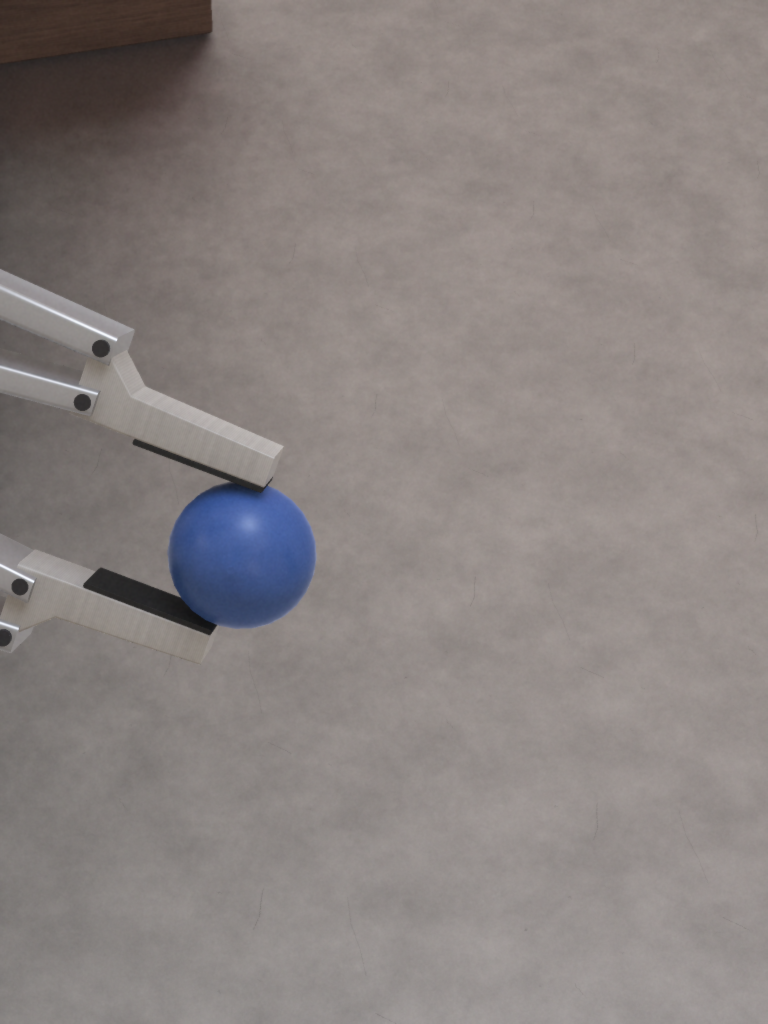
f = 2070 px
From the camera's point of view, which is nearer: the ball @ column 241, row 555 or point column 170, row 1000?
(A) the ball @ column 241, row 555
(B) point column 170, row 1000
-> A
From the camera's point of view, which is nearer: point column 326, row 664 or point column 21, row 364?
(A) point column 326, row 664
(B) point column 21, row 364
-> B
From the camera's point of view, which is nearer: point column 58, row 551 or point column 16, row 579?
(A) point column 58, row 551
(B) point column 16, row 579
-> B
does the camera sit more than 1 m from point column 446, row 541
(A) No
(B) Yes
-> B
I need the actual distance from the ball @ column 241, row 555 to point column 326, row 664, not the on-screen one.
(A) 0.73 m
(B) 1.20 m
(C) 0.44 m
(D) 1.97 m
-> B
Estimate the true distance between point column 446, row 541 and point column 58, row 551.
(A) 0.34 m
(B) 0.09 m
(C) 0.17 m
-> A
